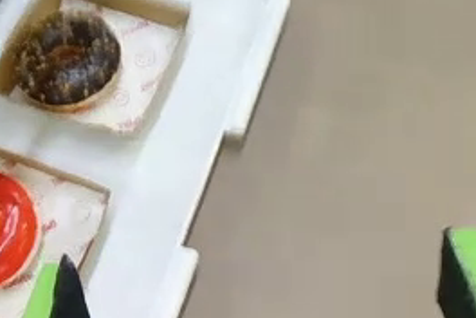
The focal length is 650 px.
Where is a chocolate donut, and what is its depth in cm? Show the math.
Location: (67, 53)
Edge pixels: (21, 89), (111, 29)
Apparent size = sqrt((111 - 21)**2 + (89 - 29)**2) = 108 px
True size ~ 9.2 cm
Depth = focal length * true size / apparent size = 650 * 9.2 / 108 = 55.4 cm
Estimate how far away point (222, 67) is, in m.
0.554
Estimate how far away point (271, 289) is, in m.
0.457
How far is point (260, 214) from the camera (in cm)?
48.9
